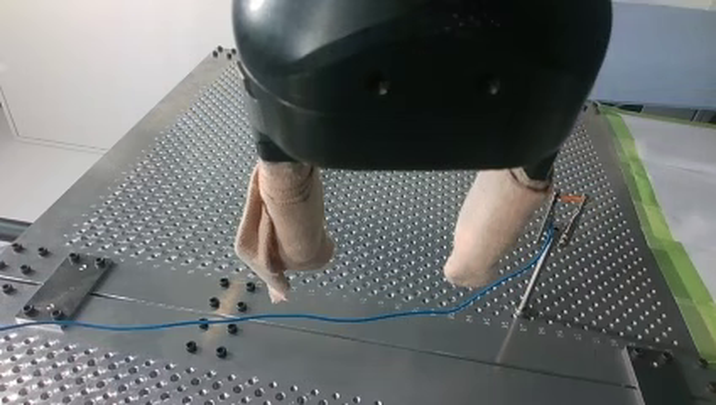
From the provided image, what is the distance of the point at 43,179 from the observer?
179.4cm

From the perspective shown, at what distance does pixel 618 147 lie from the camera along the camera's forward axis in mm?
927

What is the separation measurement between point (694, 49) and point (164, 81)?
153.2 cm

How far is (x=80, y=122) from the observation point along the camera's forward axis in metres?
1.85

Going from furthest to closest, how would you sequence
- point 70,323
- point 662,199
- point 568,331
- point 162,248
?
1. point 662,199
2. point 162,248
3. point 568,331
4. point 70,323

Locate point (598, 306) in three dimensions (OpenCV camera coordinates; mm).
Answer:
(276, 104, 607)

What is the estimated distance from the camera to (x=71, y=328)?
512 mm

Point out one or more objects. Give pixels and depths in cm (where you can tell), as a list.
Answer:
- clip [576, 213]: 49.9 cm
- blue cable [338, 319]
- leaning post [531, 279]
- flat plate [63, 286]: 54.7 cm

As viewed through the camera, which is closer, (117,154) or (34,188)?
(117,154)

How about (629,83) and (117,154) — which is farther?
(629,83)

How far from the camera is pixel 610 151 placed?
91.2 centimetres

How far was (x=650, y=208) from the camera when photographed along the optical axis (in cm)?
78.2

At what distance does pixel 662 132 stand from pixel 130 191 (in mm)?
955

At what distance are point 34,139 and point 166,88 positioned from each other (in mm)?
616

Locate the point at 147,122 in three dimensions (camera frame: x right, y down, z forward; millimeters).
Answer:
(-352, -157, 838)

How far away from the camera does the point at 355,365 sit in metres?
0.51

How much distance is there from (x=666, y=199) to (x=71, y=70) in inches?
70.23

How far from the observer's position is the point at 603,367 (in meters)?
0.54
